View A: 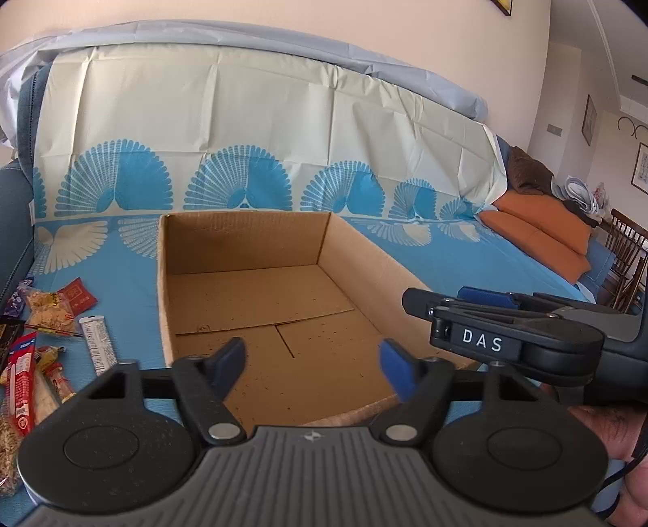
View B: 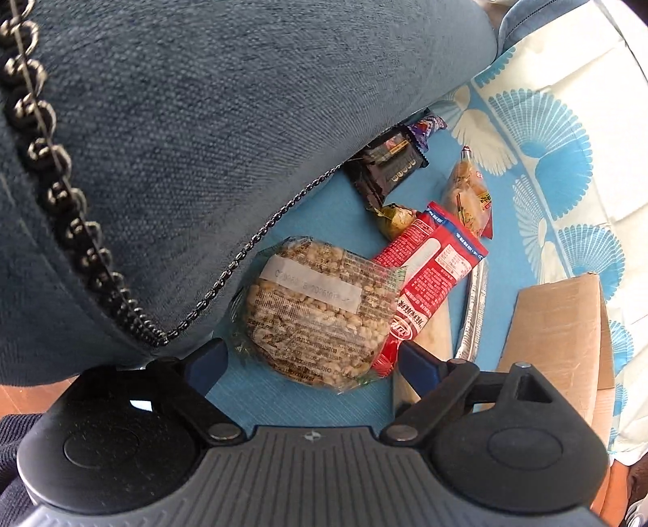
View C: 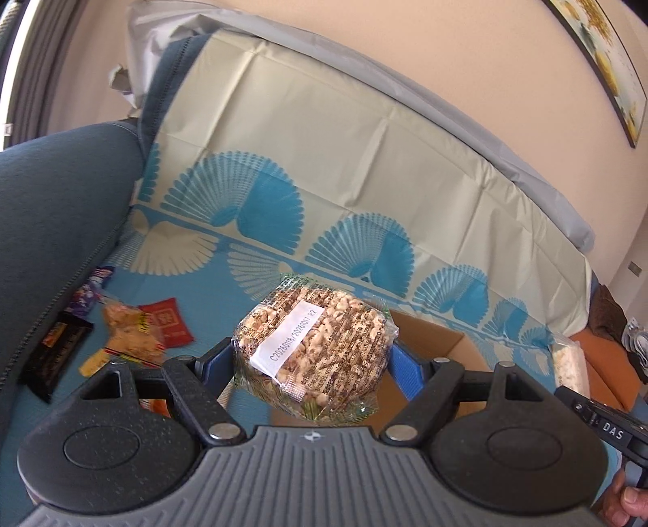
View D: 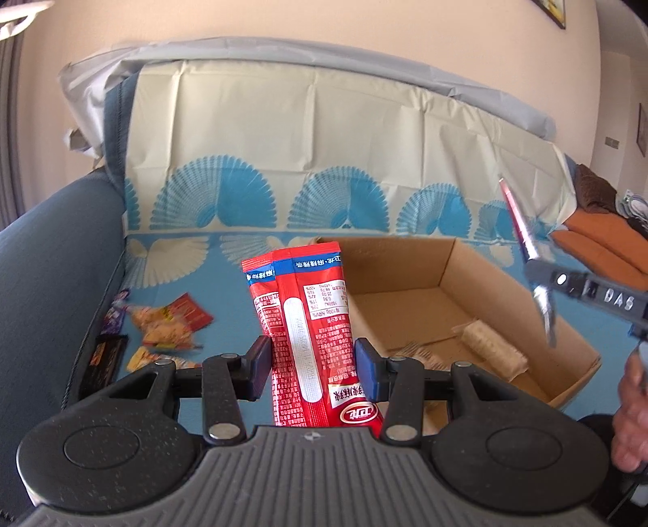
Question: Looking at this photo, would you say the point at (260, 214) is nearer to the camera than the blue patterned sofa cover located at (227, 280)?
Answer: No.

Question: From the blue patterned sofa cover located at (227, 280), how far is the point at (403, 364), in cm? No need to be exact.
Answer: 47

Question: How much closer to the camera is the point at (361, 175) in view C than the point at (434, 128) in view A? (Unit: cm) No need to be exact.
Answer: 33

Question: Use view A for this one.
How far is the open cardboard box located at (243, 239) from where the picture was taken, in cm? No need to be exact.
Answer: 45

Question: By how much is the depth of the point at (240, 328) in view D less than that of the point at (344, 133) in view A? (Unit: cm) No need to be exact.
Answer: 33

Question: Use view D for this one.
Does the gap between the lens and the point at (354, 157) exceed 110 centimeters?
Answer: No.

